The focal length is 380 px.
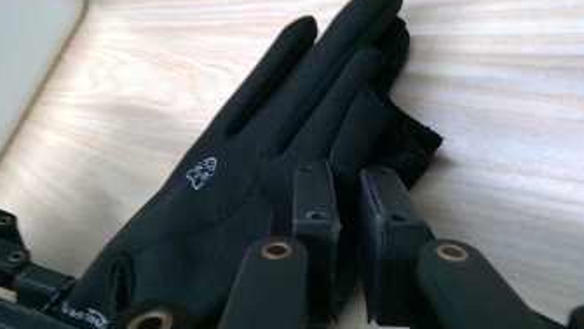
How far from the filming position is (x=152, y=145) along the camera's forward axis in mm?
236

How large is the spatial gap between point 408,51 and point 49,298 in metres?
0.184

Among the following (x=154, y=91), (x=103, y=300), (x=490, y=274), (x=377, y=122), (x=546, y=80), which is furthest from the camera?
(x=154, y=91)

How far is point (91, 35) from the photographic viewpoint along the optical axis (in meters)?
0.360

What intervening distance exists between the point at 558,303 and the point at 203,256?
0.355ft

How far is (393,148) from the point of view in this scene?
4.30 inches

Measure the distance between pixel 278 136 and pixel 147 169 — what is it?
0.408 feet

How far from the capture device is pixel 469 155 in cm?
12.7

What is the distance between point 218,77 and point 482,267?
190mm

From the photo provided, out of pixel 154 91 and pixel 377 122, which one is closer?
pixel 377 122

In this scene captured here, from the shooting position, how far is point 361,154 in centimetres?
10.2

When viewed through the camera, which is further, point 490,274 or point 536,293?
point 536,293

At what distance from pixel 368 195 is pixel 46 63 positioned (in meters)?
0.396

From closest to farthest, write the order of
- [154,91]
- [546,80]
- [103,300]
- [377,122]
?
1. [377,122]
2. [546,80]
3. [103,300]
4. [154,91]

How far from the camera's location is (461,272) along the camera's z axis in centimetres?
6.1

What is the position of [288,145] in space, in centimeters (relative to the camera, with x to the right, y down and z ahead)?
(-0.1, -0.7, 13.7)

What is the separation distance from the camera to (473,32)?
0.143m

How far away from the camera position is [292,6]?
21.1 centimetres

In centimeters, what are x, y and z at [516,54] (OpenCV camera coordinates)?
(8.0, -3.9, 13.1)

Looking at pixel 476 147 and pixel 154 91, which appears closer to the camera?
pixel 476 147

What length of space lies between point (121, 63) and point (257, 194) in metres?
0.229

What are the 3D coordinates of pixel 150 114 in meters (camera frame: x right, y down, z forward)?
(-0.092, -0.033, 0.251)

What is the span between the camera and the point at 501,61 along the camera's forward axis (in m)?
0.133
